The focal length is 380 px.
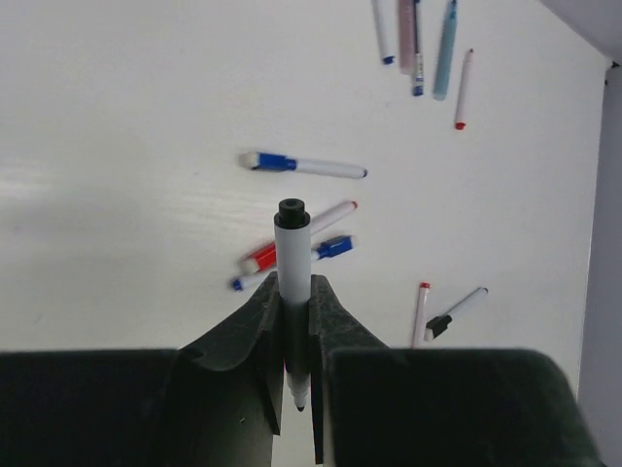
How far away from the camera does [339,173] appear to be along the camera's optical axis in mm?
315

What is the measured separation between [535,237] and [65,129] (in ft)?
1.718

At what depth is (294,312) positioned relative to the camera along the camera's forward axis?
0.115 m

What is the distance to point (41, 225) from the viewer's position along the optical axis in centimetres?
20.8

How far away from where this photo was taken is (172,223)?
0.246 meters

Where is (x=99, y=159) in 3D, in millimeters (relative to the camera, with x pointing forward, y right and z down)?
(221, -126, -47)

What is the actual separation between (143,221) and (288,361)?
159mm

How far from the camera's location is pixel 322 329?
0.290 ft

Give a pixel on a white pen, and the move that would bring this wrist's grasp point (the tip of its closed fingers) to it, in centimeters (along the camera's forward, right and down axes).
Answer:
(293,248), offset (-4.5, 0.0, -1.4)

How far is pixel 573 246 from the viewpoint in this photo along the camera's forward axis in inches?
22.22

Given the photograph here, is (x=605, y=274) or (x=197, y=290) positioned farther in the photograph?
(x=605, y=274)

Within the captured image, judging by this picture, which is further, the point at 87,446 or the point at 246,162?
the point at 246,162

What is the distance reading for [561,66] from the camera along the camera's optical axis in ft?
1.683

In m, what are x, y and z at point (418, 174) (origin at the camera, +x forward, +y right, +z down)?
(0.370, 0.102, -0.063)

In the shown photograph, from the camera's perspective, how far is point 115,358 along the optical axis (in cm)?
3.3

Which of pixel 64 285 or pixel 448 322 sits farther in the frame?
pixel 448 322

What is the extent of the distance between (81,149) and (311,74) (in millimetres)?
173

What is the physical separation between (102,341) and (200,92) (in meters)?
0.169
